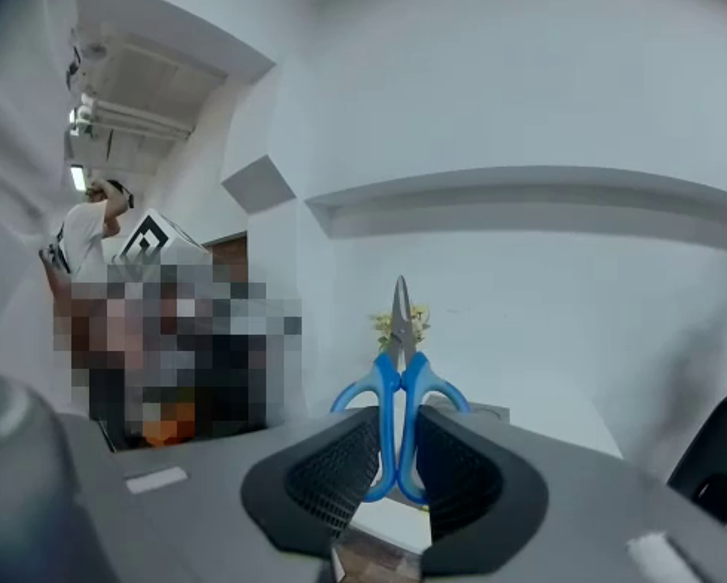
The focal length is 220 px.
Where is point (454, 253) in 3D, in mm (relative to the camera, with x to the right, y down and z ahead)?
(319, -138, 747)

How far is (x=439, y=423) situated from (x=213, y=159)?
7.580 feet

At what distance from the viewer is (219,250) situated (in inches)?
68.92

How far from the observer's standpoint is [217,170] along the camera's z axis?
5.045ft

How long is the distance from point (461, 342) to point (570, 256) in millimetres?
481

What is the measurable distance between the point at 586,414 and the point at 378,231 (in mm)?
1012

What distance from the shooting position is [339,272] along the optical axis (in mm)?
1044

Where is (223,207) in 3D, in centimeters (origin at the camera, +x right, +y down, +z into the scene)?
(-99.3, -58.3, 145.3)

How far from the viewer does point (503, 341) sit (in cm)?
66.7

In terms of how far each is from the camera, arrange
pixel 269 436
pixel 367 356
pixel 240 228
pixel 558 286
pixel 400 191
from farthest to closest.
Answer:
pixel 240 228 → pixel 367 356 → pixel 400 191 → pixel 558 286 → pixel 269 436

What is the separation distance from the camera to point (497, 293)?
0.671 meters

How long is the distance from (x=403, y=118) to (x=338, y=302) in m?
0.800

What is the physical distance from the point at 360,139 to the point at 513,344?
3.022 ft

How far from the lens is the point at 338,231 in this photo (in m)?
1.034

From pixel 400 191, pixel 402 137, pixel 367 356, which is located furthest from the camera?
pixel 367 356

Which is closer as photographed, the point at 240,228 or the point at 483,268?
the point at 483,268

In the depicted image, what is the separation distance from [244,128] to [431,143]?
869mm

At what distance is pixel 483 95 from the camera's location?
19.59 inches

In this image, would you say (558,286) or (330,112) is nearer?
(558,286)

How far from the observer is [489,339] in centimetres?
69.3

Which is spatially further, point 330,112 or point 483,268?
point 330,112

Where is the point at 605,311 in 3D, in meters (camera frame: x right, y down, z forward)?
(0.761, 0.059, 0.462)

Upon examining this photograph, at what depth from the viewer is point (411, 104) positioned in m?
0.629
